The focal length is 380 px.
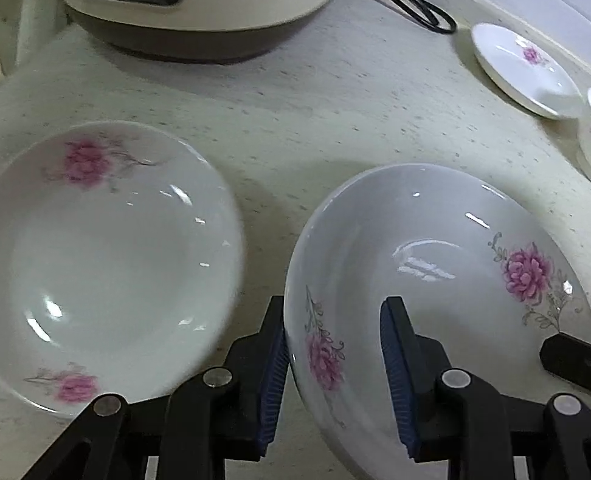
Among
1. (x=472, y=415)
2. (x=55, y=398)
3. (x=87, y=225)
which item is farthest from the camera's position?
(x=87, y=225)

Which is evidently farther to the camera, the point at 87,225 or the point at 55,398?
the point at 87,225

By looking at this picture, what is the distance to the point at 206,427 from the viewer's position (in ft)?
0.224

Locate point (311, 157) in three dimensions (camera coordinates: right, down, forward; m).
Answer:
(0.009, -0.048, 0.215)

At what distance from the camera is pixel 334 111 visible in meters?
0.236

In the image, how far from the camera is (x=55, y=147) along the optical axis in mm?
171

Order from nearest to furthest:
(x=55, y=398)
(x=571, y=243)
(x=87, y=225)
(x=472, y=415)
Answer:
(x=472, y=415), (x=55, y=398), (x=87, y=225), (x=571, y=243)

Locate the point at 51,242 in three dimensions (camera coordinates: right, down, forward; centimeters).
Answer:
(-12.8, 0.4, 16.6)

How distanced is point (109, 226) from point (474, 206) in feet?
0.606

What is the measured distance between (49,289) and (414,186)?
18.5 cm

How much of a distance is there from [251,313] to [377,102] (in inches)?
6.79

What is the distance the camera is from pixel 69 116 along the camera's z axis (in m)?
0.209

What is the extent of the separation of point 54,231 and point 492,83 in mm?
377

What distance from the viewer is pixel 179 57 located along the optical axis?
0.234 meters

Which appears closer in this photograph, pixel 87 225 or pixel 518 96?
pixel 87 225

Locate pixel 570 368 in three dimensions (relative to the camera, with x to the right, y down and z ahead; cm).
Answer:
(12.5, 6.4, 13.2)

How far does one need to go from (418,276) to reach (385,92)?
160 millimetres

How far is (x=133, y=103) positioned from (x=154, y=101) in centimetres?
1.5

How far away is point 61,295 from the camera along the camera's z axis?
0.514 ft

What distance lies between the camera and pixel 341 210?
14.7 centimetres

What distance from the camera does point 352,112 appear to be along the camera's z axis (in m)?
0.239

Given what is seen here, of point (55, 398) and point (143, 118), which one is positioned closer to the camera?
point (55, 398)

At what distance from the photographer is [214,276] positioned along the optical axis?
162 mm
